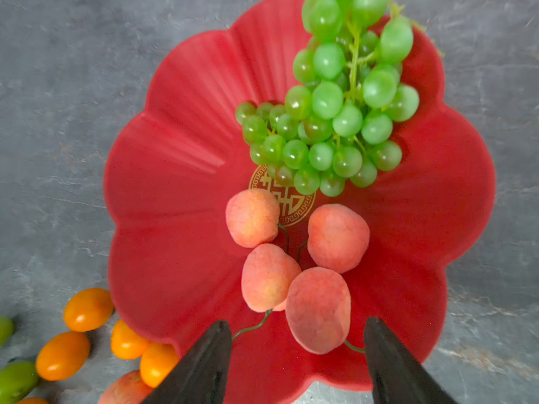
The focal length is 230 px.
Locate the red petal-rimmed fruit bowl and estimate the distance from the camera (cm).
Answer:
(x=176, y=209), 19 cm
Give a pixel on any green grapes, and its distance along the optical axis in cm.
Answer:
(x=332, y=115), 13 cm
